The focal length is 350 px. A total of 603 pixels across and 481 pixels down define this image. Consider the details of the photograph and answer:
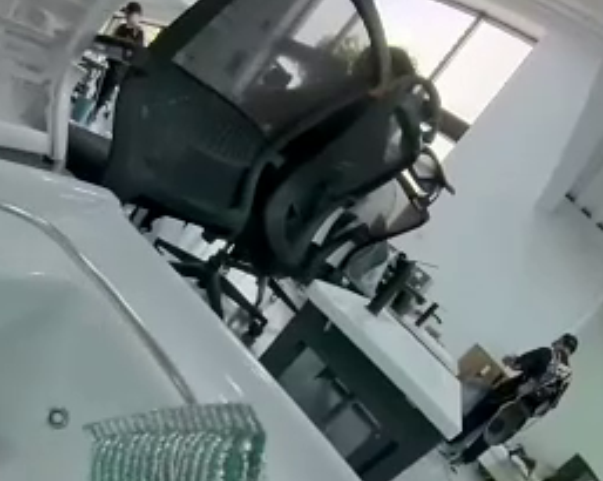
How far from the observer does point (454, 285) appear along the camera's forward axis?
4211 mm

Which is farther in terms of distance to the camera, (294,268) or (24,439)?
(294,268)

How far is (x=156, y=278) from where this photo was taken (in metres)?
0.231

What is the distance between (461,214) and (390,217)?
279.6 centimetres

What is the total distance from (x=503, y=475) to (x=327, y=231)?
12.916ft

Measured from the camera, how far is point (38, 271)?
0.563 ft

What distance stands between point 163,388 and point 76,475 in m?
0.090

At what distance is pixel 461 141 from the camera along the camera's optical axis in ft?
14.850

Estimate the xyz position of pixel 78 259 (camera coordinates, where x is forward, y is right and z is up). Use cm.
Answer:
(20.6, -14.2, -0.4)

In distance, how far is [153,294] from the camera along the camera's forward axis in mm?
215

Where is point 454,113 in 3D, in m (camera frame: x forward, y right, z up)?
(4.990, 2.026, 1.752)

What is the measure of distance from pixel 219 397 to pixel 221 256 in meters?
1.331

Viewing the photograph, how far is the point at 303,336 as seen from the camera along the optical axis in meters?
0.735

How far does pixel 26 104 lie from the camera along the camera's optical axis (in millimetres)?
527

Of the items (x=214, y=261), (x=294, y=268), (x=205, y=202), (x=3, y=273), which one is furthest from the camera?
(x=214, y=261)

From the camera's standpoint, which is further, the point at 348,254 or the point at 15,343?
the point at 348,254

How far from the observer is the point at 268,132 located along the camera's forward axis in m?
0.929

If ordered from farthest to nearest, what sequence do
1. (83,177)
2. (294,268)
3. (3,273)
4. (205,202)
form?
(294,268), (205,202), (83,177), (3,273)

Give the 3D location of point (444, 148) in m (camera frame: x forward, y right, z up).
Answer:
(4.946, 1.868, 1.253)

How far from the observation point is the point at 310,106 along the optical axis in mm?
926

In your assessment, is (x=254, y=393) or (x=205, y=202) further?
(x=205, y=202)

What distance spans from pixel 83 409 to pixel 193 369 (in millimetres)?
73

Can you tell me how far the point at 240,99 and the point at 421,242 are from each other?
394.3 centimetres
